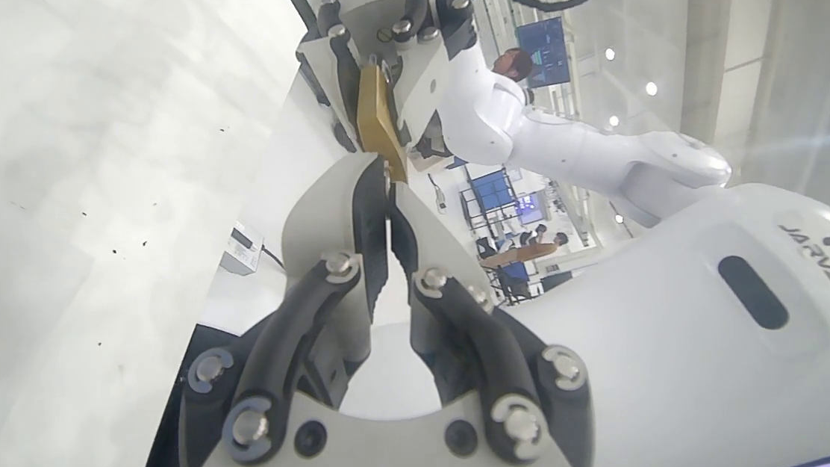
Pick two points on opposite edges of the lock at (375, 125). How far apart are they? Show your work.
Actual size: about 1.3 cm
Edge pixels: (357, 130), (392, 121)
Size in pixels = sqrt((392 - 357)^2 + (130 - 121)^2) = 36 px
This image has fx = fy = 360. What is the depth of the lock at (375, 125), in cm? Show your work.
Depth = focal length * actual size / size in pixels = 360 * 1.3 / 36 = 13.0 cm
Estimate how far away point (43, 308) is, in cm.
17.0
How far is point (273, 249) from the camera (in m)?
1.346
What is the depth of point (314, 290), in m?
0.087
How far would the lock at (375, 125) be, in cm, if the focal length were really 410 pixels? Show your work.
Depth = focal length * actual size / size in pixels = 410 * 1.3 / 36 = 14.8 cm
